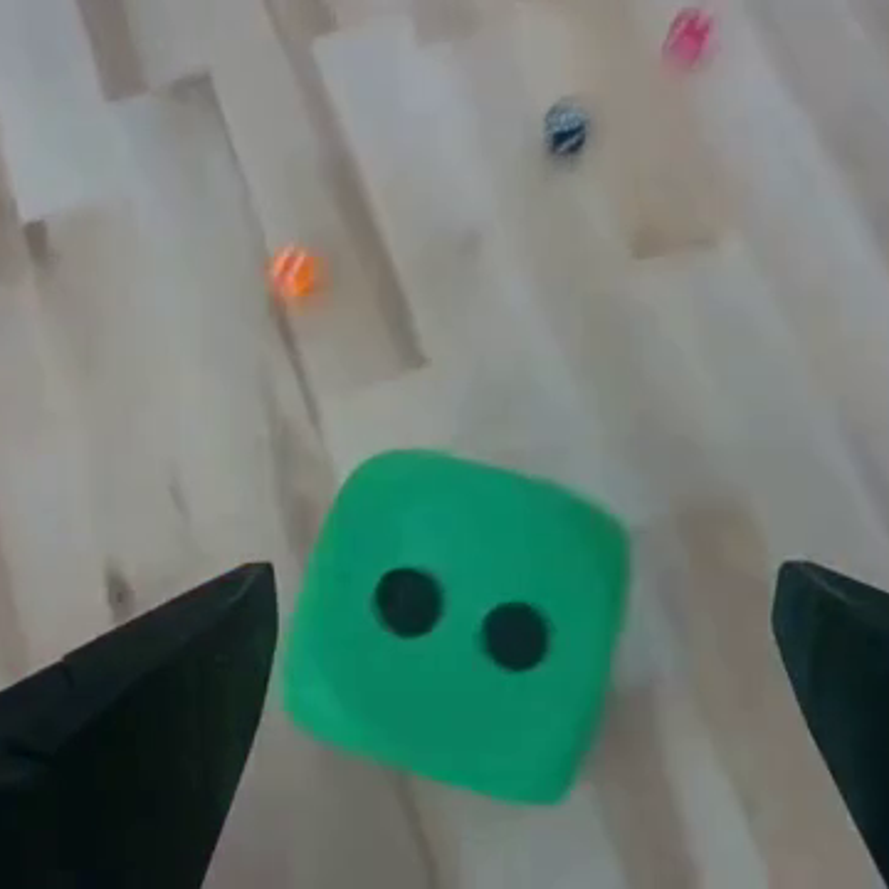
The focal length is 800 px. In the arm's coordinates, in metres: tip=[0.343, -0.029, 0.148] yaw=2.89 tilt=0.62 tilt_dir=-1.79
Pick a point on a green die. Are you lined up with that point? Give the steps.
Green die: pixel (465, 579)
Spot straight below the gripper: (509, 627)
Gap right in the picture ≈ -0.011 m
Gap up in the picture ≈ 0.011 m
Picture right, in the arm's axes = (cos(yaw), sin(yaw)) = (cos(2.89), sin(2.89)) = (-0.969, 0.249)
Picture up, in the arm's axes = (-sin(yaw), cos(yaw)) = (-0.249, -0.969)
Move = gap right × picture right + gap up × picture up = -0.011 × (-0.969, 0.249) + 0.011 × (-0.249, -0.969) = (0.008, -0.013) m
New position = tip + move = (0.343, -0.029) + (0.008, -0.013) = (0.351, -0.042) m
Length of the move = √(0.008² + (-0.013)²) = 0.015 m
Lined up (within 0.02 m)? 0.015 < 0.02, so yes
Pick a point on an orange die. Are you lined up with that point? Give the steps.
Orange die: pixel (295, 262)
Spot straight below the gripper: (509, 627)
Gap right in the picture ≈ -0.076 m
Gap up in the picture ≈ 0.138 m
Picture right, in the arm's axes = (cos(yaw), sin(yaw)) = (cos(2.89), sin(2.89)) = (-0.969, 0.249)
Picture up, in the arm's axes = (-sin(yaw), cos(yaw)) = (-0.249, -0.969)
Move = gap right × picture right + gap up × picture up = -0.076 × (-0.969, 0.249) + 0.138 × (-0.249, -0.969) = (0.039, -0.153) m
New position = tip + move = (0.343, -0.029) + (0.039, -0.153) = (0.382, -0.182) m
Length of the move = √(0.039² + (-0.153)²) = 0.158 m
Lined up (within 0.02 m)? 0.158 ≥ 0.02, so no
